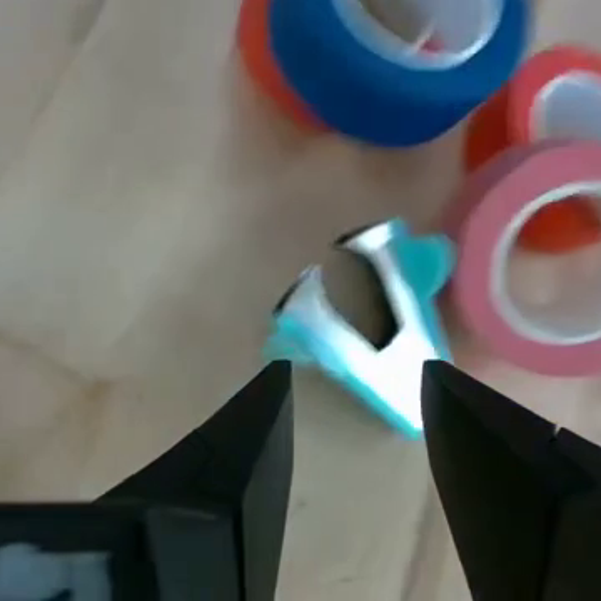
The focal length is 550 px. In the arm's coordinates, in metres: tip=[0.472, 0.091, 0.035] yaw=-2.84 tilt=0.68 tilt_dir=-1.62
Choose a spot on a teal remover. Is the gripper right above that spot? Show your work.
Teal remover: at (401, 359)
Where the gripper would land: (317, 406)
Error right in the picture: about 0.017 m
Error up in the picture: about 0.010 m
Picture right, in the arm's axes = (cos(yaw), sin(yaw)) = (cos(-2.84), sin(-2.84)) = (-0.955, -0.297)
Picture up, in the arm's axes = (-sin(yaw), cos(yaw)) = (0.297, -0.955)
Move = error right * picture right + error up * picture up = 0.017 * (-0.955, -0.297) + 0.010 * (0.297, -0.955) = (-0.013, -0.015) m
Target = tip + move = (0.472, 0.091) + (-0.013, -0.015) = (0.459, 0.076) m
Length of the move = sqrt((-0.013)^2 + (-0.015)^2) = 0.01985 m
Lined up (within 0.02 m)? 0.01985 < 0.02, so yes
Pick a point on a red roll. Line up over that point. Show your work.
Red roll: at (571, 107)
Where the gripper would land: (317, 406)
Error right in the picture: about 0.075 m
Error up in the picture: about 0.091 m
Picture right, in the arm's axes = (cos(yaw), sin(yaw)) = (cos(-2.84), sin(-2.84)) = (-0.955, -0.297)
Picture up, in the arm's axes = (-sin(yaw), cos(yaw)) = (0.297, -0.955)
Move = error right * picture right + error up * picture up = 0.075 * (-0.955, -0.297) + 0.091 * (0.297, -0.955) = (-0.045, -0.109) m
Target = tip + move = (0.472, 0.091) + (-0.045, -0.109) = (0.427, -0.018) m
Length of the move = sqrt((-0.045)^2 + (-0.109)^2) = 0.118 m
Lined up before the move (within 0.02 m)? 0.118 >= 0.02, so no
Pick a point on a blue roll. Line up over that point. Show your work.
Blue roll: at (388, 59)
Where the gripper would land: (317, 406)
Error right in the picture: about 0.003 m
Error up in the picture: about 0.072 m
Picture right, in the arm's axes = (cos(yaw), sin(yaw)) = (cos(-2.84), sin(-2.84)) = (-0.955, -0.297)
Picture up, in the arm's axes = (-sin(yaw), cos(yaw)) = (0.297, -0.955)
Move = error right * picture right + error up * picture up = 0.003 * (-0.955, -0.297) + 0.072 * (0.297, -0.955) = (0.019, -0.070) m
Target = tip + move = (0.472, 0.091) + (0.019, -0.070) = (0.491, 0.021) m
Length of the move = sqrt(0.019^2 + (-0.070)^2) = 0.073 m
Lined up before the move (within 0.02 m)? 0.073 >= 0.02, so no
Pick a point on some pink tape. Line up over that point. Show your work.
Pink tape: at (570, 251)
Where the gripper would land: (317, 406)
Error right in the picture: about 0.087 m
Error up in the picture: about 0.053 m
Picture right, in the arm's axes = (cos(yaw), sin(yaw)) = (cos(-2.84), sin(-2.84)) = (-0.955, -0.297)
Picture up, in the arm's axes = (-sin(yaw), cos(yaw)) = (0.297, -0.955)
Move = error right * picture right + error up * picture up = 0.087 * (-0.955, -0.297) + 0.053 * (0.297, -0.955) = (-0.067, -0.076) m
Target = tip + move = (0.472, 0.091) + (-0.067, -0.076) = (0.405, 0.015) m
Length of the move = sqrt((-0.067)^2 + (-0.076)^2) = 0.101 m
Lined up before the move (within 0.02 m)? 0.101 >= 0.02, so no
